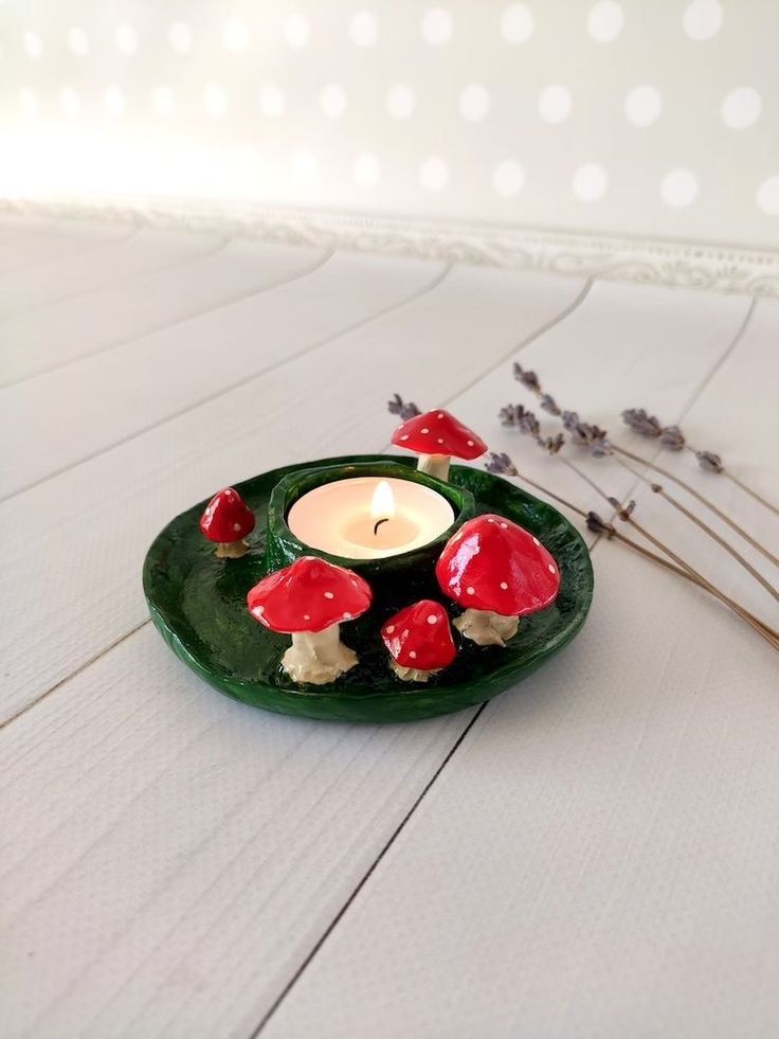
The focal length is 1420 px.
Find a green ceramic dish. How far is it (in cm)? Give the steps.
Pixel: (397, 581)
Endpoints: (149, 607), (591, 597)
Size in pixels = sqrt((591 - 149)^2 + (607 - 597)^2) = 442 px
True size: about 9.9 cm
Distance from the camera = focal length * true size / size in pixels = 1420 * 9.9 / 442 = 31.8 cm
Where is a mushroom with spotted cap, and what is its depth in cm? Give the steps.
Pixel: (311, 615)
Endpoints: (301, 558), (325, 682)
Size in pixels = sqrt((325 - 301)^2 + (682 - 558)^2) = 126 px
True size: about 2.6 cm
Distance from the camera = focal length * true size / size in pixels = 1420 * 2.6 / 126 = 29.3 cm
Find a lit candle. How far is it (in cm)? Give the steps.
Pixel: (369, 517)
Endpoints: (287, 519), (452, 513)
Size in pixels = sqrt((452 - 287)^2 + (519 - 513)^2) = 165 px
True size: about 3.9 cm
Distance from the camera = focal length * true size / size in pixels = 1420 * 3.9 / 165 = 33.6 cm
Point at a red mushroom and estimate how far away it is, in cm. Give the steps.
Pixel: (495, 577)
Endpoints: (490, 516), (503, 645)
Size in pixels = sqrt((503 - 490)^2 + (645 - 516)^2) = 130 px
True size: about 2.7 cm
Distance from the camera = focal length * true size / size in pixels = 1420 * 2.7 / 130 = 29.5 cm
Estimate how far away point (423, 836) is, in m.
0.285
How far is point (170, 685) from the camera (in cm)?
32.3
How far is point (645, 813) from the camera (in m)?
0.289
